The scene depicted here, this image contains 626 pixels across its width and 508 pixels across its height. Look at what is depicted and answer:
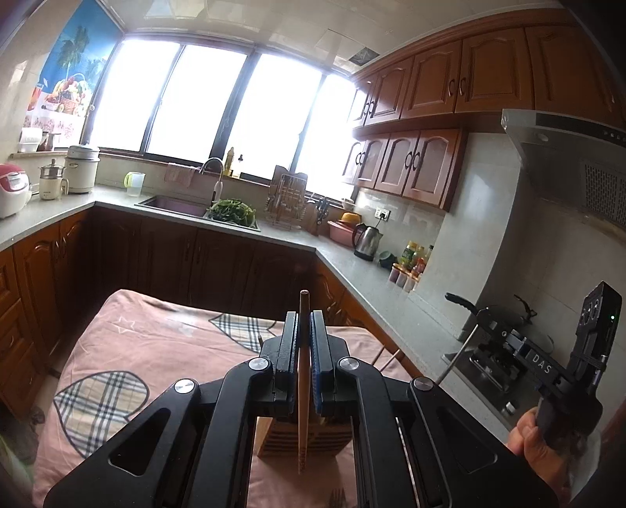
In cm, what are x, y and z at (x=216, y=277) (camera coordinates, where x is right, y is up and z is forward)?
(-51.4, -12.5, 139.6)

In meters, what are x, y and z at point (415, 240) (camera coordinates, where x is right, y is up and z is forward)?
(0.733, 0.103, 1.433)

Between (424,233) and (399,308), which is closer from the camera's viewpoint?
(399,308)

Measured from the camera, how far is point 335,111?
1956mm

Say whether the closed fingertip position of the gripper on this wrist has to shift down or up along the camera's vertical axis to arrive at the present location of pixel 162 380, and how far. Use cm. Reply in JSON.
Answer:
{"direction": "down", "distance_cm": 19.7}

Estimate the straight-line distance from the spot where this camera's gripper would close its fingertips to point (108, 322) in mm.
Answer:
536

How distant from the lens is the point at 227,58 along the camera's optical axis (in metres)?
1.515

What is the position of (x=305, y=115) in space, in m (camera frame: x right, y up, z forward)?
(0.039, 1.260, 1.904)

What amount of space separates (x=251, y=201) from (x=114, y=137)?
145.4 centimetres

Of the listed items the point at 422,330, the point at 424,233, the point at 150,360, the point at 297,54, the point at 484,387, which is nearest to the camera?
the point at 150,360

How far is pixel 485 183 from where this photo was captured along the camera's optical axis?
76.5 centimetres

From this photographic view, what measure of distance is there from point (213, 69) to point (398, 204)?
193.4 cm

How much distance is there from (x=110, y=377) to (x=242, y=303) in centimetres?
121.2

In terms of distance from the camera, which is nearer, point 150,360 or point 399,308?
point 150,360

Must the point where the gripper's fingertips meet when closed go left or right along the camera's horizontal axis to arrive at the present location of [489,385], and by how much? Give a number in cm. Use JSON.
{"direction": "right", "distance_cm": 58.2}

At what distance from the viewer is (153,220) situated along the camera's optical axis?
1.168 meters

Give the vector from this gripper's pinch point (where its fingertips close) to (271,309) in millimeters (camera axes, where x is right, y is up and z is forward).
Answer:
(-198, -313, 1431)

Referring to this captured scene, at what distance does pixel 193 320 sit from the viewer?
563 millimetres

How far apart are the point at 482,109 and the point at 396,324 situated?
916 mm

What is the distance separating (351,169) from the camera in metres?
1.841

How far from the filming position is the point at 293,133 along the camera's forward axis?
1935 mm

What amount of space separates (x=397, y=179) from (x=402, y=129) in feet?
1.095

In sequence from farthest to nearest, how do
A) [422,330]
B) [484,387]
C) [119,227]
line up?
[119,227], [422,330], [484,387]

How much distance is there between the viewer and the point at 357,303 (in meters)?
0.986

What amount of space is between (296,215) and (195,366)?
147.9 cm

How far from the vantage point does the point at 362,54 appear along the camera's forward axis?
1317 millimetres

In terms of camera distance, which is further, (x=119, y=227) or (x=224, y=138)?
(x=224, y=138)
